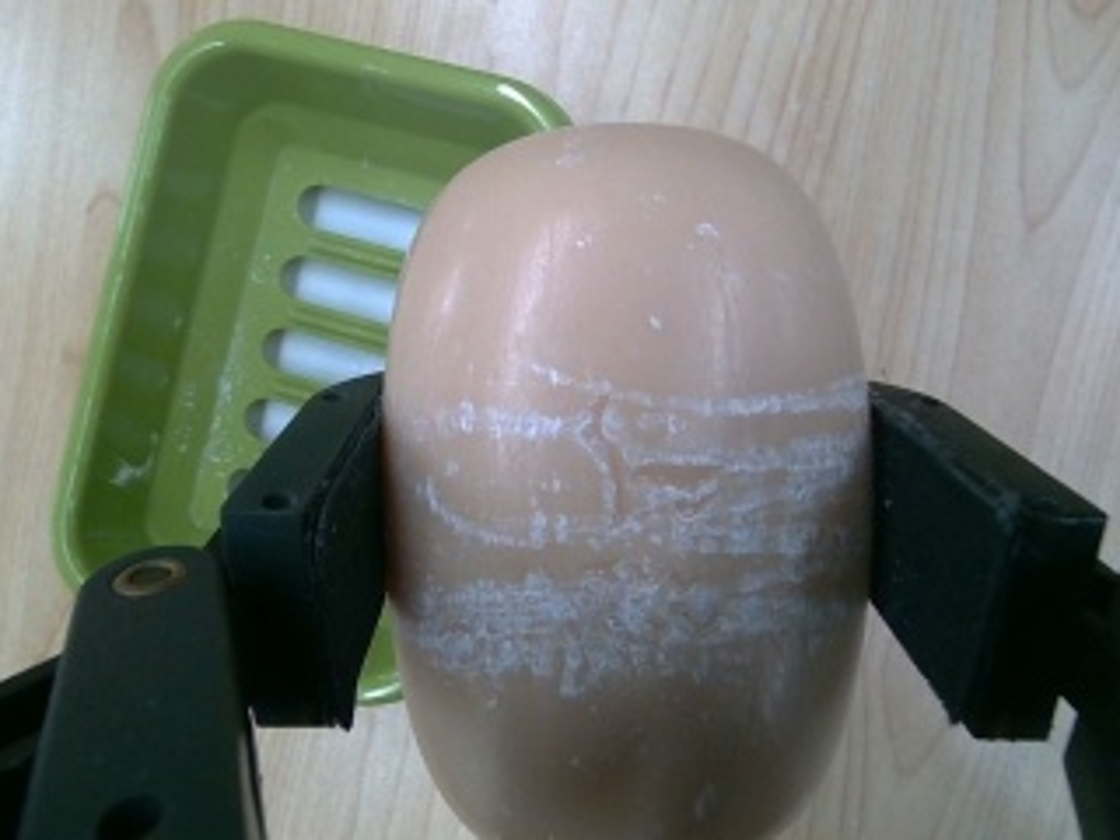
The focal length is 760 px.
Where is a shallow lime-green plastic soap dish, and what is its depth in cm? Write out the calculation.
Pixel: (313, 131)
Edge pixels: (60, 490), (395, 54)
Size in pixels = sqrt((395 - 60)**2 + (490 - 54)**2) = 550 px
Physical size ~ 11.2 cm
Distance = focal length * physical size / size in pixels = 760 * 11.2 / 550 = 15.5 cm
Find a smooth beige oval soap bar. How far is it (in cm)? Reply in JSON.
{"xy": [628, 453], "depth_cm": 6.7}
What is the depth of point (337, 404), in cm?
8.5
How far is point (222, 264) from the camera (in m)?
0.174
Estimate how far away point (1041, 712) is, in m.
0.067
